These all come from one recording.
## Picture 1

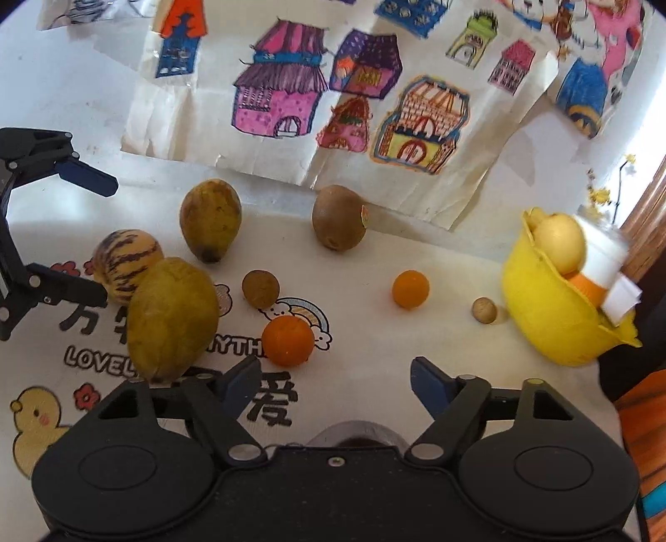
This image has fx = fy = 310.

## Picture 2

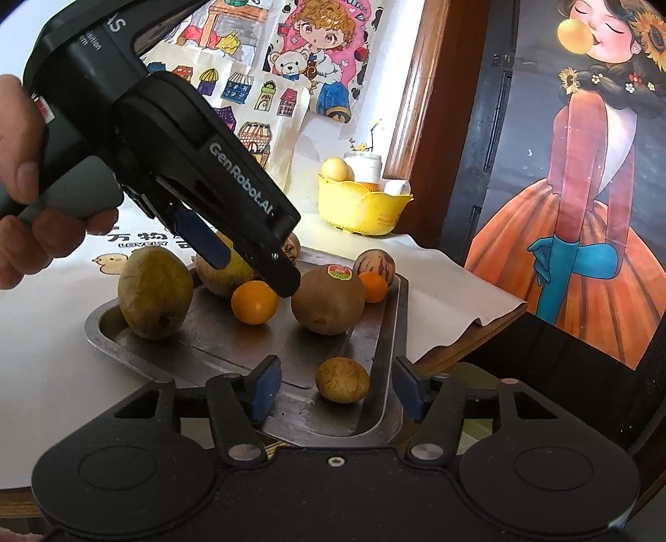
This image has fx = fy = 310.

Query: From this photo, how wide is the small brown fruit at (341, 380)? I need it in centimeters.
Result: 3
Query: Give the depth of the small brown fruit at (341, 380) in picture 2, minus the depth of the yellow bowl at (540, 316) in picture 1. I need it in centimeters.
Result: -11
